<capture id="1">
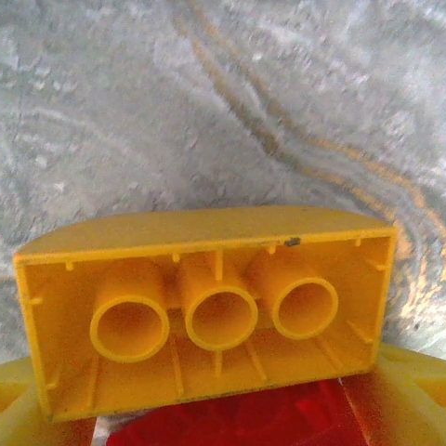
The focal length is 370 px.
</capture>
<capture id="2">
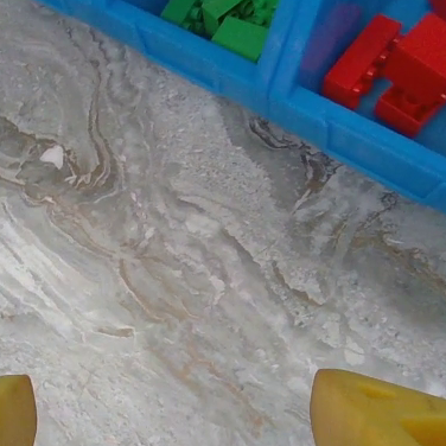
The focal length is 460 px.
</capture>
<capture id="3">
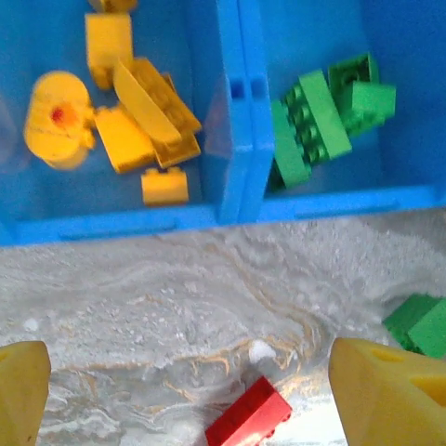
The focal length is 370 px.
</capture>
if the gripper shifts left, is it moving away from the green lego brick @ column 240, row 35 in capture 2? yes
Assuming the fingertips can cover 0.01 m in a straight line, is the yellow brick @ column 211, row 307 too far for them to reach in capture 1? yes
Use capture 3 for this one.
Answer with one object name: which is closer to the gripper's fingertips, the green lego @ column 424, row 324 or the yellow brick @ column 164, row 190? the yellow brick
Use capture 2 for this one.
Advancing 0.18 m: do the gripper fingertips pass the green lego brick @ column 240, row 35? no
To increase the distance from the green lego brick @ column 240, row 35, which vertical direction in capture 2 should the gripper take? down
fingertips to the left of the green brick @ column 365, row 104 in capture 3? yes
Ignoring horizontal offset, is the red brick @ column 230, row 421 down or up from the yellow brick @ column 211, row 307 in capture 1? down
